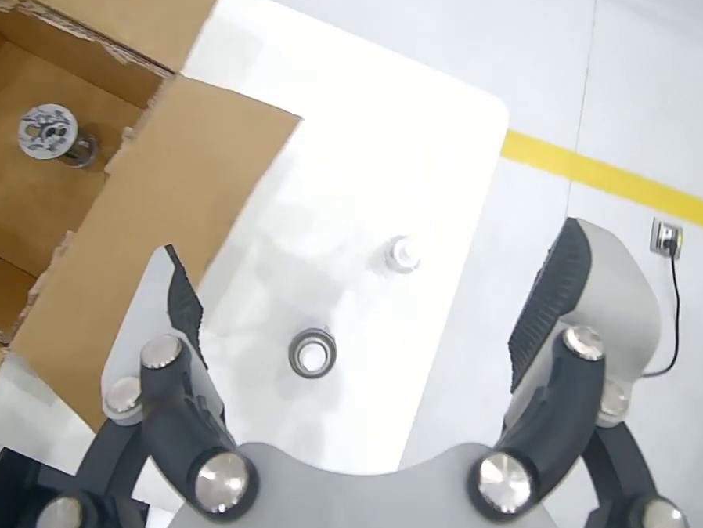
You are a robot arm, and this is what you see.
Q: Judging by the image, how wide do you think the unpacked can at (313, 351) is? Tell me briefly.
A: roughly 5.1 cm
